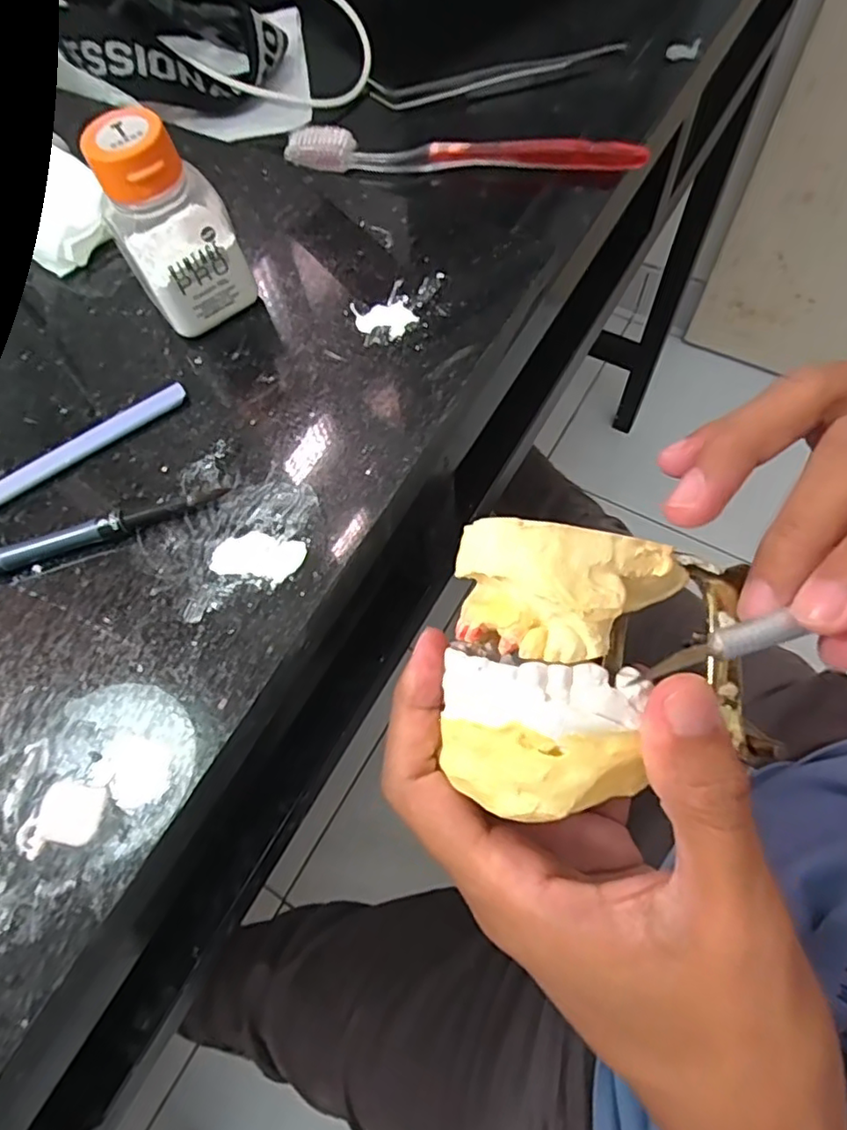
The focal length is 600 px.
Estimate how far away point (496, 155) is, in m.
0.305
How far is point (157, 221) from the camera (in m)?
0.212
